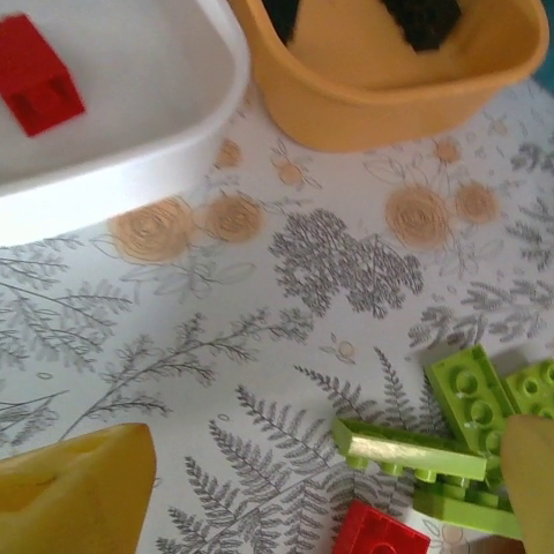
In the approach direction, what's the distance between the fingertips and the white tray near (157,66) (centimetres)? approximately 21 centimetres
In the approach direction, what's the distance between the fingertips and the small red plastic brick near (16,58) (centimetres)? approximately 16 centimetres
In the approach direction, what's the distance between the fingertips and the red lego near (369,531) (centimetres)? approximately 5 centimetres
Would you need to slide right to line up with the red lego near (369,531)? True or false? true
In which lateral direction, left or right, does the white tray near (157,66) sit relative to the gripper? left
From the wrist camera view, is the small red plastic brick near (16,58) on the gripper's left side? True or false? true
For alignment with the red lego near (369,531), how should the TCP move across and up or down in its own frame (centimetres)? 2 centimetres to the right; 10 centimetres down
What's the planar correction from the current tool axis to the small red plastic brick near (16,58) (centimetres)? 14 centimetres to the left; 7 centimetres up
